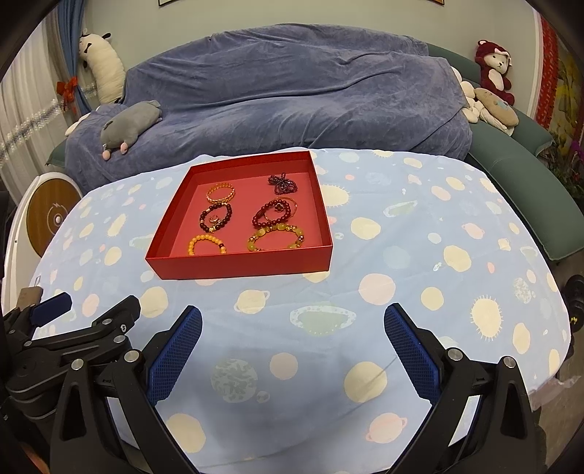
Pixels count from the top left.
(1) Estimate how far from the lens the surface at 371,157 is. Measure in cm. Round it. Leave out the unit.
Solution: 48
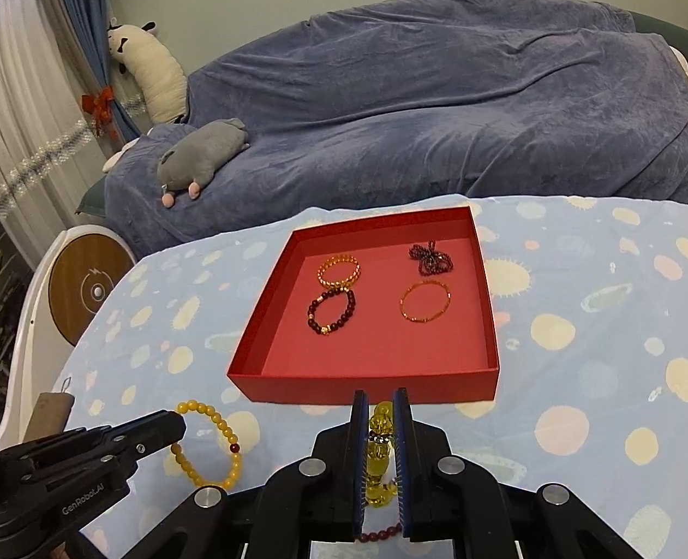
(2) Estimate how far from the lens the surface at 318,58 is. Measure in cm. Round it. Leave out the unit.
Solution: 117
